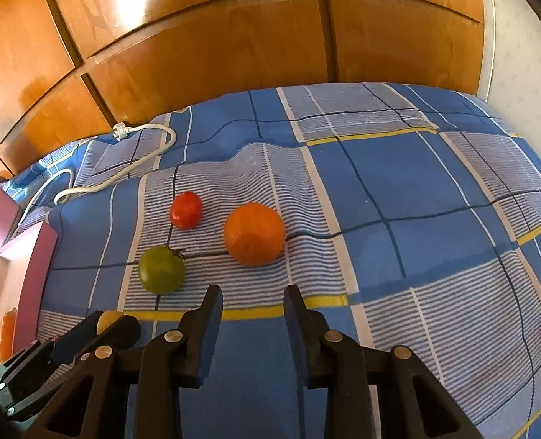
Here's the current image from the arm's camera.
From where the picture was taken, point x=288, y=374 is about 11 centimetres away.
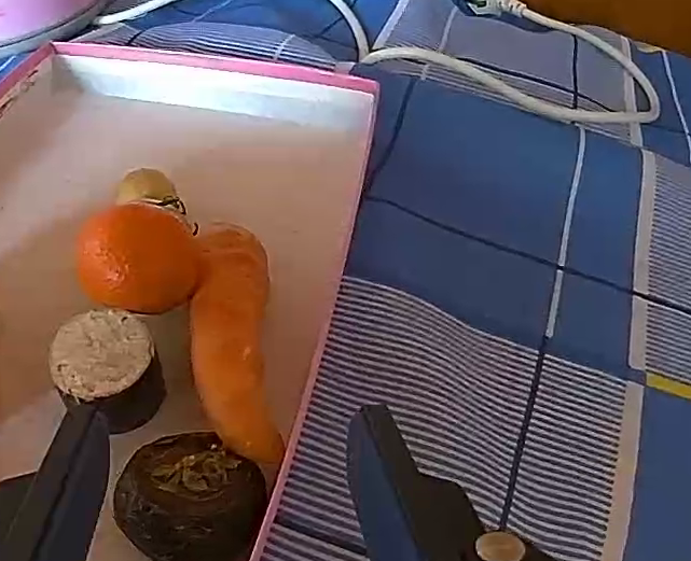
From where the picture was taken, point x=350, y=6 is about 45 centimetres away.
